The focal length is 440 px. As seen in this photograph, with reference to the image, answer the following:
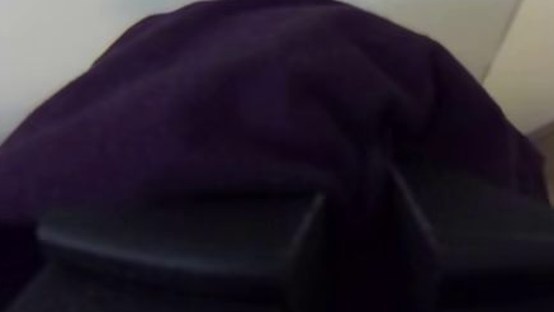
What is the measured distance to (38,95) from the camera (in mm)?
476

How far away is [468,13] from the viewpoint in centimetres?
59.6

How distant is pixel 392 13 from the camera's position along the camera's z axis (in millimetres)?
543

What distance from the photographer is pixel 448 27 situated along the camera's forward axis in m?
0.610

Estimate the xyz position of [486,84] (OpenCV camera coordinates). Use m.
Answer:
(0.431, -0.137, 0.820)

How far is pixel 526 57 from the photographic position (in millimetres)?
790

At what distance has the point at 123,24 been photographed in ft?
1.416

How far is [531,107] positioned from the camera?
1.050 meters

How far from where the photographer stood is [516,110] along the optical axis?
3.373ft

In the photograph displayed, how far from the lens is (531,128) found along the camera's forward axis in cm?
122.7
